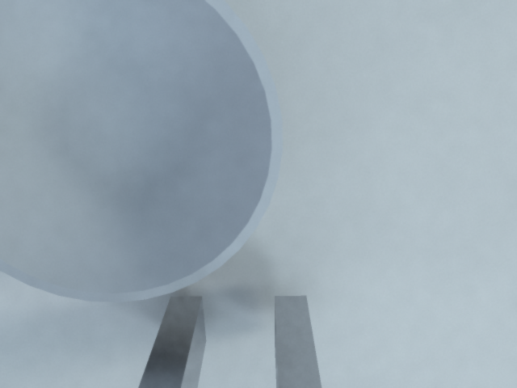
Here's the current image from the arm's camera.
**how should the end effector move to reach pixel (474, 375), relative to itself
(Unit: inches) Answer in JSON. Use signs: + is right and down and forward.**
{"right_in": 4.2, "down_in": 1.8, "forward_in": 0.6}

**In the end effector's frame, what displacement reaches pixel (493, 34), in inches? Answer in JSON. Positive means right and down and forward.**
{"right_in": 3.4, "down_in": -3.9, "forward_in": 1.0}

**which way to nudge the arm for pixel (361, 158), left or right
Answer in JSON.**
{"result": "right"}

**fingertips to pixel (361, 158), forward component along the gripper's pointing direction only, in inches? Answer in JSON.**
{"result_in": 0.7}

